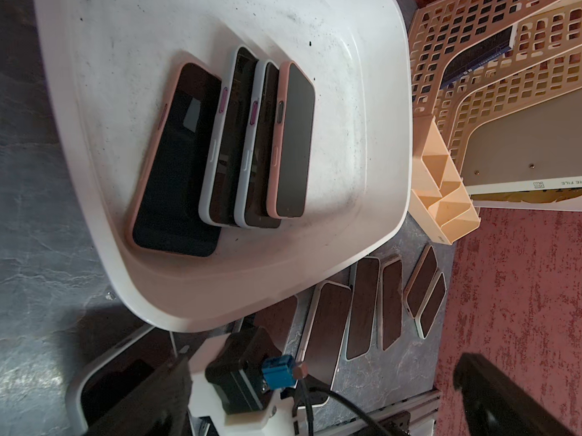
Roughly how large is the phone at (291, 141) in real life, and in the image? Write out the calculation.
Physical size ≈ 14.8 cm
Edges: (284, 217), (298, 67)
Apparent size = √((298 − 284)² + (217 − 67)²) = 151 px
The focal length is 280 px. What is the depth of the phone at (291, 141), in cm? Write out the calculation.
Depth = focal length × physical size / apparent size = 280 × 14.8 / 151 = 27.4 cm
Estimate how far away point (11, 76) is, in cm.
16.9
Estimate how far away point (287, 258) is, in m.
0.30
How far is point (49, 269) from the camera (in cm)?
18.6
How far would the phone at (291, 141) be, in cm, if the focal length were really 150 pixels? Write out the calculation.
Depth = focal length × physical size / apparent size = 150 × 14.8 / 151 = 14.7 cm
